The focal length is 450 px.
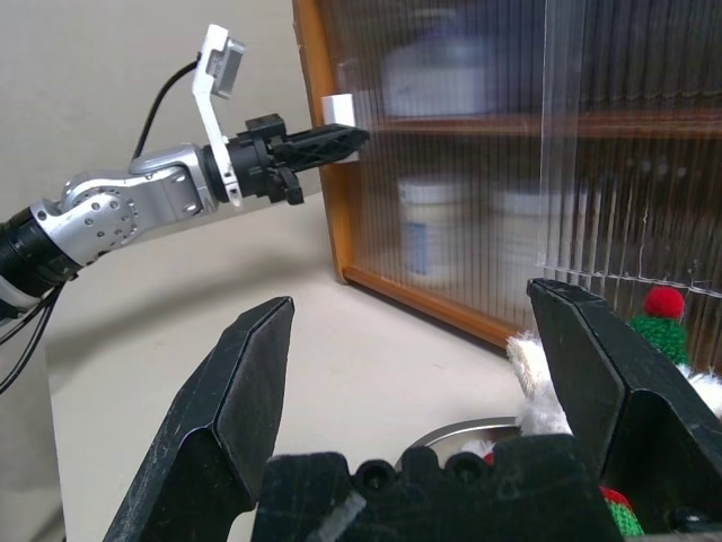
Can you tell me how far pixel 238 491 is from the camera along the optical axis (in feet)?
0.23

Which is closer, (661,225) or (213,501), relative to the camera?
(213,501)

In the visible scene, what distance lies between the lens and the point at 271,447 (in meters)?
0.08

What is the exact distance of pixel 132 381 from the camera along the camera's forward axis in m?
0.31

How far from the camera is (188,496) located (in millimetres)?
63

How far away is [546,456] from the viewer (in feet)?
0.19

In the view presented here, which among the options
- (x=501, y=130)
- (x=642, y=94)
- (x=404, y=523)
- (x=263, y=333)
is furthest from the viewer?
(x=501, y=130)

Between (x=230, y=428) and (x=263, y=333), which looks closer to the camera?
(x=230, y=428)

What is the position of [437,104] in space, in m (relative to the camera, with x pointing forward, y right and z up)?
(0.291, 0.053, 0.109)

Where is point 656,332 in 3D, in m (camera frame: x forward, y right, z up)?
(0.157, 0.107, -0.022)

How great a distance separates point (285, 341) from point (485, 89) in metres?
0.22

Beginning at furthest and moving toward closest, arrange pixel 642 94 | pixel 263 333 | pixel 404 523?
pixel 642 94 > pixel 263 333 > pixel 404 523

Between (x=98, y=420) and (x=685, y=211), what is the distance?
1.111 ft

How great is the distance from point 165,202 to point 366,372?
0.632ft

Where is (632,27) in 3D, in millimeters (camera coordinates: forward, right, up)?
(196, 123, 108)

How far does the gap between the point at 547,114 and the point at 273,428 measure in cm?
21.9

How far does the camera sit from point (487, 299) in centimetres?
29.7

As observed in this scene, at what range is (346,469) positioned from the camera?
61mm

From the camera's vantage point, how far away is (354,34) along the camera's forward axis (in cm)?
33.0

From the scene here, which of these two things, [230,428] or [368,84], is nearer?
[230,428]

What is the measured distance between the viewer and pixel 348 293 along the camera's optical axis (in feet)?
1.43

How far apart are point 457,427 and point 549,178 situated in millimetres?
141
